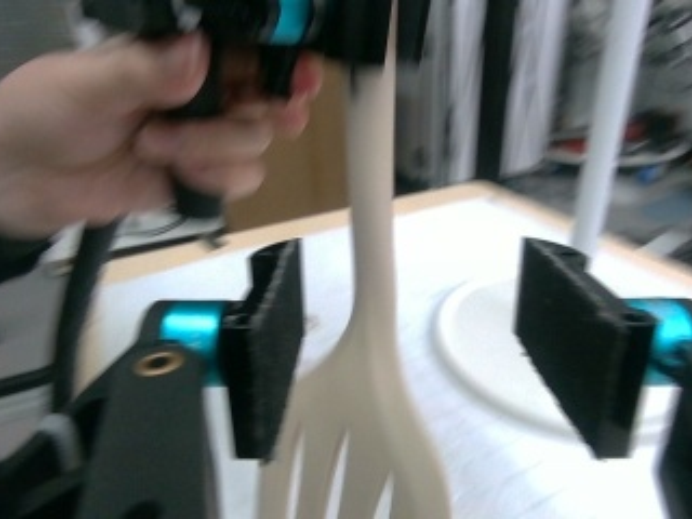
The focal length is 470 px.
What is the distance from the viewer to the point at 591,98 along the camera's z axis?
286.7 centimetres

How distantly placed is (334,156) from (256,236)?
4.851 ft

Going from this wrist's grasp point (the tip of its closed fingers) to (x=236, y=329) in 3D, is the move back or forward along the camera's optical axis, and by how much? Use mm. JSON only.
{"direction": "back", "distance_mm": 36}

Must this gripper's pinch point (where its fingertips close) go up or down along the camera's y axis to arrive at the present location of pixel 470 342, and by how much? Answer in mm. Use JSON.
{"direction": "down", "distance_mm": 55}

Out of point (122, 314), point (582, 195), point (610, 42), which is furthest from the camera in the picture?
point (122, 314)

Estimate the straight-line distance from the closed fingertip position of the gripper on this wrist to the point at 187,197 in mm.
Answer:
141

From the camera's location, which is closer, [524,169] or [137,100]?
[137,100]

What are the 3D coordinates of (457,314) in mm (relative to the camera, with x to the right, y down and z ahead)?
(93, 46, 389)

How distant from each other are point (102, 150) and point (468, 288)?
1.044 feet

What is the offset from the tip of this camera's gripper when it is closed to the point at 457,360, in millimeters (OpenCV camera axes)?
(68, 64, 225)

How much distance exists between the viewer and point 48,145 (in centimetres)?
19.0

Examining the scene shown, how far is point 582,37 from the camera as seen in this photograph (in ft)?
8.743

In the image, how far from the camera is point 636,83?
114.42 inches

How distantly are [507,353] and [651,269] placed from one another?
0.232 meters

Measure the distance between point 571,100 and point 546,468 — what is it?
323.7 cm

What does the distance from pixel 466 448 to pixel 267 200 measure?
1758mm

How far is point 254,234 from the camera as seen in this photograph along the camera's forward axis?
0.598m

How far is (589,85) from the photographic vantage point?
285.3 cm

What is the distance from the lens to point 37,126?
18.3cm

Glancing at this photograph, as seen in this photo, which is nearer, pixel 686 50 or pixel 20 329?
pixel 20 329

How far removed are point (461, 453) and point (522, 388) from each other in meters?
0.064

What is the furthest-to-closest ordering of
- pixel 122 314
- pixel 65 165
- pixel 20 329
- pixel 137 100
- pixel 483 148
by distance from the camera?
1. pixel 483 148
2. pixel 20 329
3. pixel 122 314
4. pixel 65 165
5. pixel 137 100

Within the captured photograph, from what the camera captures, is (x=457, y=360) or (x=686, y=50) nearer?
(x=457, y=360)

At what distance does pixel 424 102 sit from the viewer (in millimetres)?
2267

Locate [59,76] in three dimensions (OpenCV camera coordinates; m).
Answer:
(-0.105, -0.067, 0.174)

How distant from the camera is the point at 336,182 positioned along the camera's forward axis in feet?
6.775

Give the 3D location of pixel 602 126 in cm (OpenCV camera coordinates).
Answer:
(16.1, -8.3, 28.8)
